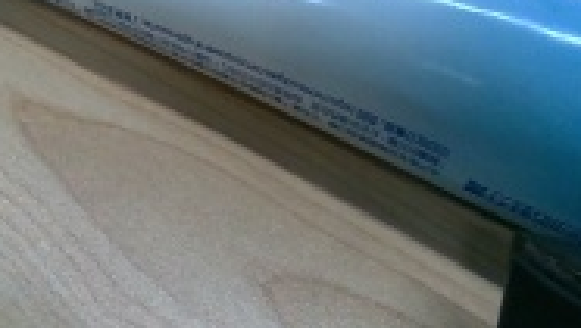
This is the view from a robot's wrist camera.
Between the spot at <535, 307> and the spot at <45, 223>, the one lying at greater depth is the spot at <45, 223>.
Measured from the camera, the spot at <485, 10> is 11cm away.
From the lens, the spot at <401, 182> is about 13cm away.
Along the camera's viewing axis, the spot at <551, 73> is 10cm out.
